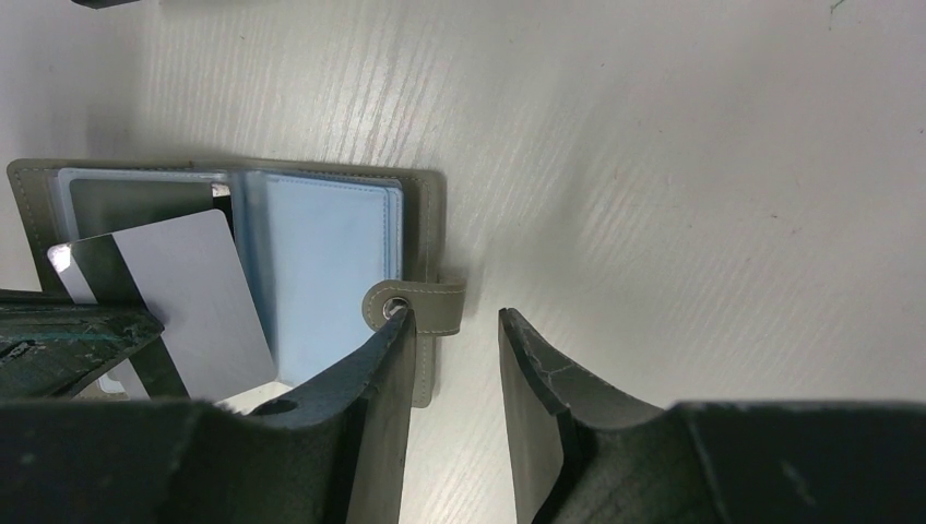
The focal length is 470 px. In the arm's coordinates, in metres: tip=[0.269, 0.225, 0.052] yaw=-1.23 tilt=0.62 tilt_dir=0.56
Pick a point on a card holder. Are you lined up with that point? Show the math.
Card holder: pixel (435, 299)
Where the gripper would land, going straight down: (474, 272)
Error right in the image: about -0.011 m
Error up in the image: about -0.004 m
Image right, in the arm's axes = (cos(yaw), sin(yaw)) = (cos(-1.23), sin(-1.23)) = (0.334, -0.942)
Image up, in the arm's axes = (-sin(yaw), cos(yaw)) = (0.942, 0.334)
Move = error right * image right + error up * image up = -0.011 * (0.334, -0.942) + (-0.004) * (0.942, 0.334) = (-0.007, 0.009) m
Target = tip + move = (0.269, 0.225) + (-0.007, 0.009) = (0.262, 0.234) m
Distance to move = sqrt((-0.007)^2 + 0.009^2) = 0.011 m
Lined up (within 0.02 m)? 0.011 < 0.02, so yes
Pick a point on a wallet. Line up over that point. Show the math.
Wallet: pixel (259, 185)
Where the gripper would land, going straight down: (474, 272)
Error right in the image: about -0.084 m
Error up in the image: about 0.035 m
Image right, in the arm's axes = (cos(yaw), sin(yaw)) = (cos(-1.23), sin(-1.23)) = (0.334, -0.942)
Image up, in the arm's axes = (-sin(yaw), cos(yaw)) = (0.942, 0.334)
Move = error right * image right + error up * image up = -0.084 * (0.334, -0.942) + 0.035 * (0.942, 0.334) = (0.005, 0.091) m
Target = tip + move = (0.269, 0.225) + (0.005, 0.091) = (0.274, 0.316) m
Distance to move = sqrt(0.005^2 + 0.091^2) = 0.091 m
Lined up to begin with (within 0.02 m)? 0.091 >= 0.02, so no
